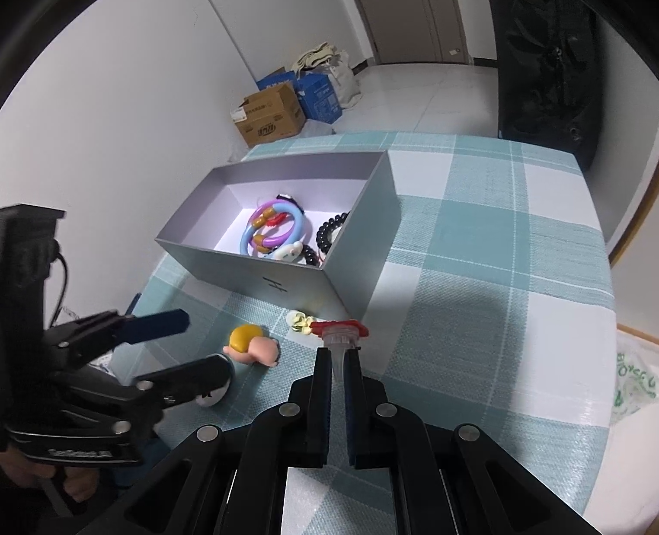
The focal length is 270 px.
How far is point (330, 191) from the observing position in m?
0.208

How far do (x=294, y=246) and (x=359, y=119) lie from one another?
52.22 inches

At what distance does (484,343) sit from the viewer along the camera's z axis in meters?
0.126

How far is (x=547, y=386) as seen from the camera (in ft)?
0.317

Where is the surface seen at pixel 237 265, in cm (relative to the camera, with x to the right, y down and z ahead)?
(-5.4, -0.2, 15.1)

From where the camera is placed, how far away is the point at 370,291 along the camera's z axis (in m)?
0.166

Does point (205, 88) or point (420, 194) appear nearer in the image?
point (420, 194)

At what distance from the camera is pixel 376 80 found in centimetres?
161.6

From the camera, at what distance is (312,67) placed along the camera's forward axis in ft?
3.659

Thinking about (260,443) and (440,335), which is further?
(440,335)

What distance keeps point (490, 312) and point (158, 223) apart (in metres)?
1.138

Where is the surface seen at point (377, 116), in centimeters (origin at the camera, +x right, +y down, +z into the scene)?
(24.0, -79.0, 121.6)

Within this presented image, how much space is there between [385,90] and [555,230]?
1.738m

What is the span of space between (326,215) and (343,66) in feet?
4.852

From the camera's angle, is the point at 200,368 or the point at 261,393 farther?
the point at 261,393

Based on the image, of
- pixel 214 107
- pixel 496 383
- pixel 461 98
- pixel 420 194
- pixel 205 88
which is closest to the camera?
pixel 496 383

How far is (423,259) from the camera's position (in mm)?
172

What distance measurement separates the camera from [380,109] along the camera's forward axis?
1259 millimetres

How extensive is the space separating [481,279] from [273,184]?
0.612 ft

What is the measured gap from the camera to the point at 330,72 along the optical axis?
3.778 feet

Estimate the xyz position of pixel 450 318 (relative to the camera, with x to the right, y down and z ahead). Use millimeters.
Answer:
(71, 29, 143)

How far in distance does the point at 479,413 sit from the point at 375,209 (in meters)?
0.127

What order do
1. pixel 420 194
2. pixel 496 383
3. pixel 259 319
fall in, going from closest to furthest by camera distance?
pixel 496 383 → pixel 259 319 → pixel 420 194
